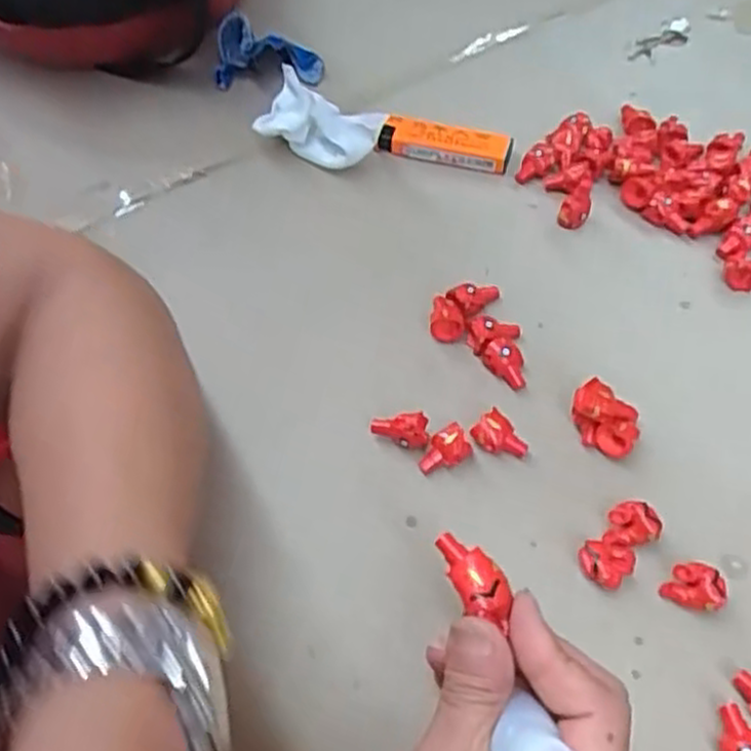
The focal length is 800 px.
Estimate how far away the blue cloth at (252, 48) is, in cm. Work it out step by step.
Opposite edges: (215, 69), (324, 69)
True size ≈ 7.1 cm
Apparent size = 324 - 215 = 109 px
Distance = focal length × true size / apparent size = 800 × 7.1 / 109 = 52.1 cm
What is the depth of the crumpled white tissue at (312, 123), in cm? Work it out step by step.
Opposite edges: (273, 100), (372, 150)
True size ≈ 6.5 cm
Apparent size = √((372 - 273)² + (150 - 100)²) = 111 px
Distance = focal length × true size / apparent size = 800 × 6.5 / 111 = 46.8 cm
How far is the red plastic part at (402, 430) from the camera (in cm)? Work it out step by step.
Opposite edges: (370, 430), (427, 430)
True size ≈ 2.6 cm
Apparent size = 427 - 370 = 57 px
Distance = focal length × true size / apparent size = 800 × 2.6 / 57 = 36.5 cm
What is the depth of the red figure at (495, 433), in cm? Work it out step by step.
Opposite edges: (486, 412), (520, 458)
True size ≈ 2.6 cm
Apparent size = √((520 - 486)² + (458 - 412)²) = 57 px
Distance = focal length × true size / apparent size = 800 × 2.6 / 57 = 36.5 cm
